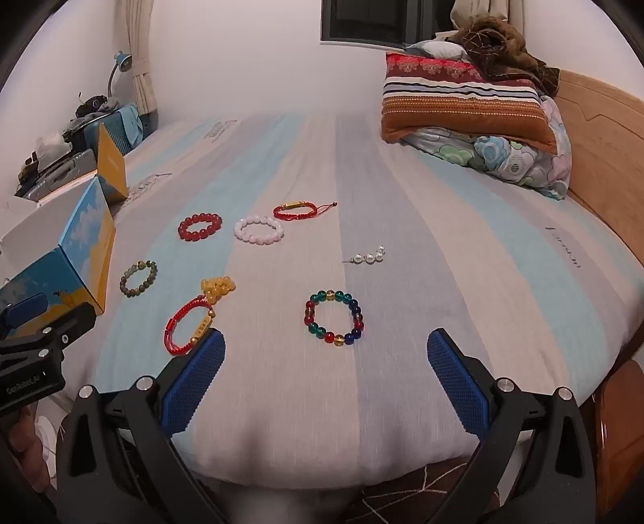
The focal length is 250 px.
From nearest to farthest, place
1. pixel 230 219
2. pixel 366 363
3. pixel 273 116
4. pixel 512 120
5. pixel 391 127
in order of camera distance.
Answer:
pixel 366 363 → pixel 230 219 → pixel 512 120 → pixel 391 127 → pixel 273 116

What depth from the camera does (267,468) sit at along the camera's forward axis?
0.458 feet

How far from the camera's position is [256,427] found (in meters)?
0.163

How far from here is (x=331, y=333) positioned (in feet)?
0.754

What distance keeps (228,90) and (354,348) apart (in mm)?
1362

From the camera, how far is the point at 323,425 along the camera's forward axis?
0.169m

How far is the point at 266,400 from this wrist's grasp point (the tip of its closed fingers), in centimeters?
10.9

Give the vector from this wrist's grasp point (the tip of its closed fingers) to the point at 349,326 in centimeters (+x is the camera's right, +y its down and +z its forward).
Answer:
(2.0, 2.7, 11.3)

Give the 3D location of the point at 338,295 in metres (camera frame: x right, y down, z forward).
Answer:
(0.011, 0.035, 0.268)

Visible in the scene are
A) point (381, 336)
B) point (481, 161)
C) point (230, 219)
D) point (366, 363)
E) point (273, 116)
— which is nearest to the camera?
point (366, 363)

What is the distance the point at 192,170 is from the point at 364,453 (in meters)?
0.724

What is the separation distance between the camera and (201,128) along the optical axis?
936 mm

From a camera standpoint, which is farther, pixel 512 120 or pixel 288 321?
pixel 512 120

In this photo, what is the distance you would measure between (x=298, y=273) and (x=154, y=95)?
4.854ft

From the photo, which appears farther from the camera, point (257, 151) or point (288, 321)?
point (257, 151)

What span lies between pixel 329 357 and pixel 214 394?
112 mm

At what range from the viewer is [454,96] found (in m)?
0.633

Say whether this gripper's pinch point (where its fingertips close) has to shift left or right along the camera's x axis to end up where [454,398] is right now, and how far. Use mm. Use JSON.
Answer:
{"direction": "right", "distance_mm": 48}

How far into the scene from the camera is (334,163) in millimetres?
620

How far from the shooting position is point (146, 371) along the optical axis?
182mm

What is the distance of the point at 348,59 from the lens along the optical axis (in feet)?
2.997

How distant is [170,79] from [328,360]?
5.116 feet

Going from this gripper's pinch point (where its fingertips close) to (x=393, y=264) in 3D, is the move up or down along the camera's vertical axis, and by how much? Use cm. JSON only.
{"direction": "up", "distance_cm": 3.5}

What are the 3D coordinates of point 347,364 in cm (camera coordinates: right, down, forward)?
(1.7, 9.2, 21.1)

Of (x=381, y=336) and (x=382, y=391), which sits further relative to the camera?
(x=381, y=336)

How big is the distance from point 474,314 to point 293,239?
256 millimetres

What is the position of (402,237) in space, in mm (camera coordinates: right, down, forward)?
(110, -38, 360)
